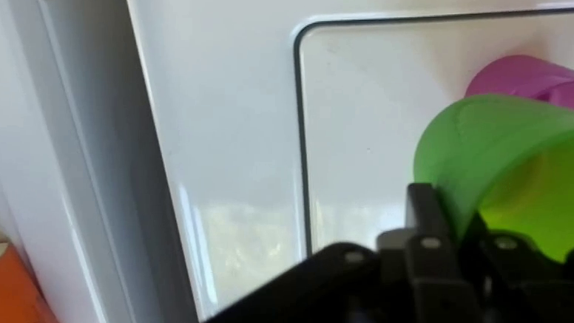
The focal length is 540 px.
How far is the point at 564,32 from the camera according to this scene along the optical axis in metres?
0.29

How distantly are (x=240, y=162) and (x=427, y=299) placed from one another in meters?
0.25

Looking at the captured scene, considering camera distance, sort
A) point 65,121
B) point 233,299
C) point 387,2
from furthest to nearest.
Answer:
1. point 233,299
2. point 65,121
3. point 387,2

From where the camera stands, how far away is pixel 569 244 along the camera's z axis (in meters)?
0.19

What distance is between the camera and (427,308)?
94 mm

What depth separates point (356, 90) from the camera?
31.3 cm

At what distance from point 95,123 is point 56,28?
0.07 m

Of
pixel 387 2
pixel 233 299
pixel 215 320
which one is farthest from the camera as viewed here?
pixel 233 299

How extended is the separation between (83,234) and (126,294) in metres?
0.09

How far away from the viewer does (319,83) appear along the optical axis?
0.31m

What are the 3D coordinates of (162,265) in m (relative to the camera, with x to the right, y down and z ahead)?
(-0.117, 0.099, 0.530)

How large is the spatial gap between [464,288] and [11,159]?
0.32 metres

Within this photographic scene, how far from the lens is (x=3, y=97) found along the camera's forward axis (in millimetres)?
323

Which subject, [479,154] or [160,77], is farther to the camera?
[160,77]

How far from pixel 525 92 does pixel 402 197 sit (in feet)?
0.44

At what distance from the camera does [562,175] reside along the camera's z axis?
20.6 centimetres

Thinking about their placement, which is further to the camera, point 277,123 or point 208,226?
point 208,226

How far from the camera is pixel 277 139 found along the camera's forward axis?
0.33 meters

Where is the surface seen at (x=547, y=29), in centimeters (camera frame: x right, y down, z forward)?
(14.5, -7.4, 29.0)

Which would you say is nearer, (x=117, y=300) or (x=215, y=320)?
(x=215, y=320)

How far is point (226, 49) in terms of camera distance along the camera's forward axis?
0.30m

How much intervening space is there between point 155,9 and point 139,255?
24.5 centimetres

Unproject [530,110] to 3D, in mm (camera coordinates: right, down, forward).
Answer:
(75, -16, 162)
